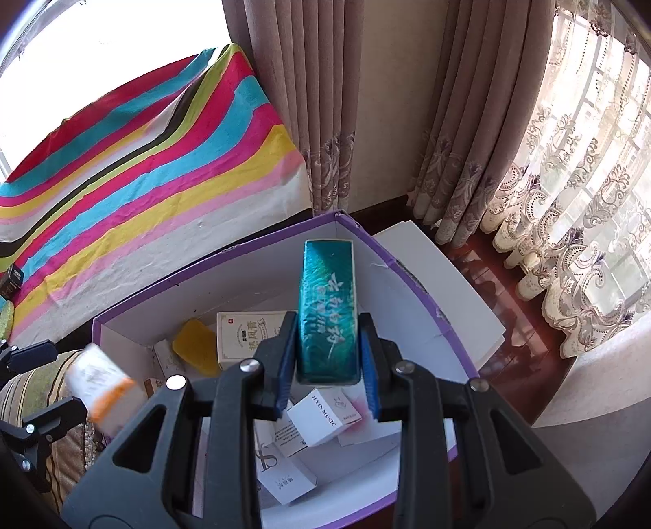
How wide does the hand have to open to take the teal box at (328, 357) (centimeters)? 2.6cm
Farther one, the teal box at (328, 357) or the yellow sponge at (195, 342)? the yellow sponge
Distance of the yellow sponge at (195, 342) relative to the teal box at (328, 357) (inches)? 8.6in
